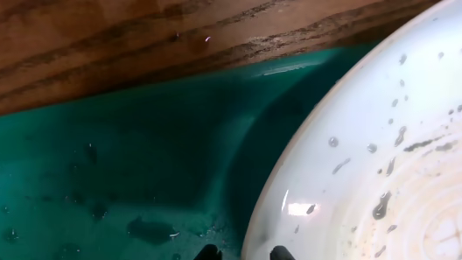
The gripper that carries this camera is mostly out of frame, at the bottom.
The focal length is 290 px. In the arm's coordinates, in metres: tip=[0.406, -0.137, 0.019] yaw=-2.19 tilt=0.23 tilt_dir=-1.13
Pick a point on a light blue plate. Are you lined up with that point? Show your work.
Light blue plate: at (402, 166)
Spot straight below the gripper: (237, 226)
Offset right in the image ≈ 0.060 m
Offset up in the image ≈ 0.027 m
Image right, in the arm's axes = (cos(yaw), sin(yaw)) = (cos(-2.19), sin(-2.19)) = (-0.580, -0.814)
Image up, in the arm's axes = (-sin(yaw), cos(yaw)) = (0.814, -0.580)
Move = offset right * image right + offset up * image up = 0.060 * (-0.580, -0.814) + 0.027 * (0.814, -0.580) = (-0.013, -0.065) m
Goal = tip + move = (0.406, -0.137) + (-0.013, -0.065) = (0.393, -0.202) m
Distance to move = sqrt((-0.013)^2 + (-0.065)^2) = 0.066 m
Lined up (within 0.02 m)? 0.066 >= 0.02, so no
